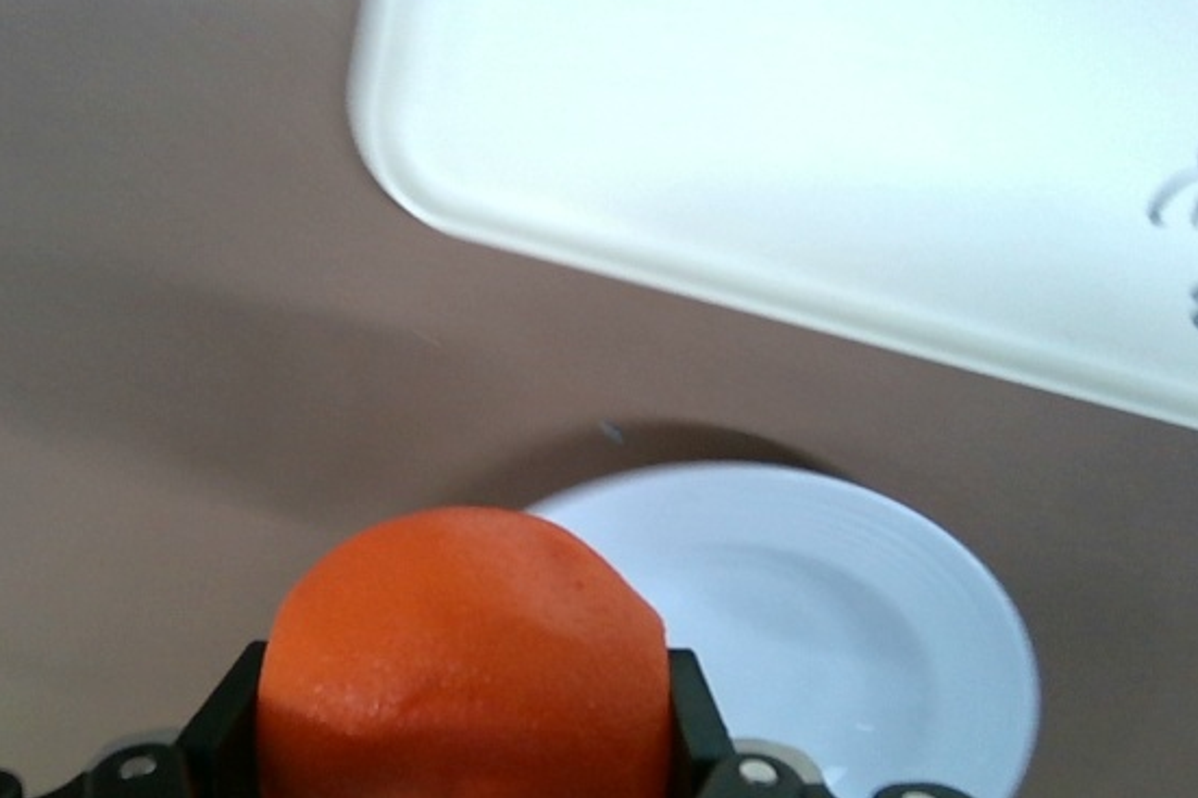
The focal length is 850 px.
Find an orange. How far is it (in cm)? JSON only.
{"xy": [464, 696], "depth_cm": 11.9}
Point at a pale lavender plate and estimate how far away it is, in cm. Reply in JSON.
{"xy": [844, 622], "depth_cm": 29.8}
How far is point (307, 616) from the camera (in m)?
0.13
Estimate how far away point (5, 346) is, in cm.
28.2
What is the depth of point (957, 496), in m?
0.28
